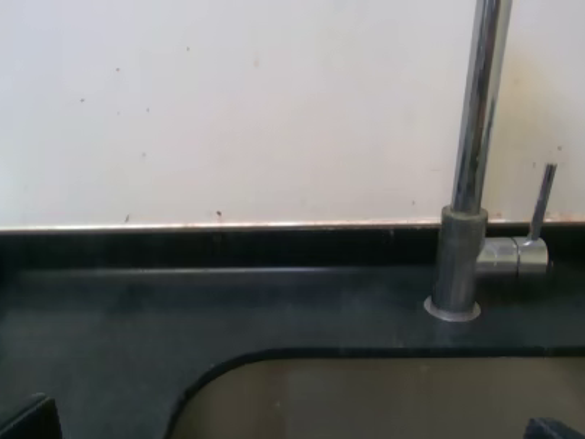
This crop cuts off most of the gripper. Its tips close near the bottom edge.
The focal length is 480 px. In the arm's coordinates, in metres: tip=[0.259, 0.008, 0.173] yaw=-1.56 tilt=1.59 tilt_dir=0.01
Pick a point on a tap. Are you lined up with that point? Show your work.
Tap: at (464, 218)
Spot straight below the gripper: below the image
Error right in the image ≈ 0.132 m
Error up in the image ≈ 0.290 m
Image right, in the arm's axes = (cos(yaw), sin(yaw)) = (cos(-1.56), sin(-1.56)) = (0.011, -1.000)
Image up, in the arm's axes = (-sin(yaw), cos(yaw)) = (1.000, 0.011)
Move = error right * image right + error up * image up = 0.132 * (0.011, -1.000) + 0.290 * (1.000, 0.011) = (0.291, -0.129) m
New position = tip + move = (0.259, 0.008) + (0.291, -0.129) = (0.550, -0.121) m
Length of the move = sqrt(0.291^2 + (-0.129)^2) = 0.318 m
Lined up (within 0.02 m)? 0.318 >= 0.02, so no
